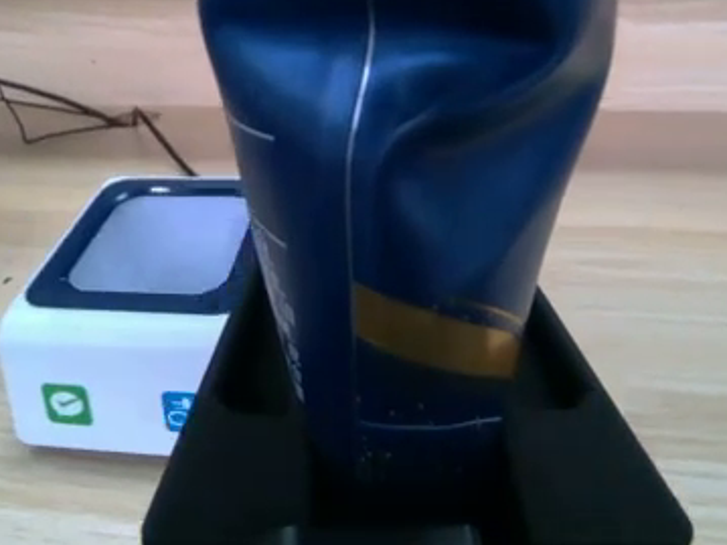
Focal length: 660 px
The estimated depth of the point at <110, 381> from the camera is 23.0 centimetres.
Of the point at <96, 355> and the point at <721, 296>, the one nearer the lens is the point at <96, 355>.
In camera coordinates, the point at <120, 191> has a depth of 29.6 centimetres.
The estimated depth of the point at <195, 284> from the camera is 24.1 centimetres.
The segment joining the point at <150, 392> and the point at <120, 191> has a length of 10.8 centimetres.
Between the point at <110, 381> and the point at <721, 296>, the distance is 28.3 centimetres.
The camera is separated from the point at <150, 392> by 23.0 centimetres.
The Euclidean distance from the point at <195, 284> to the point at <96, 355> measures 4.1 centimetres.
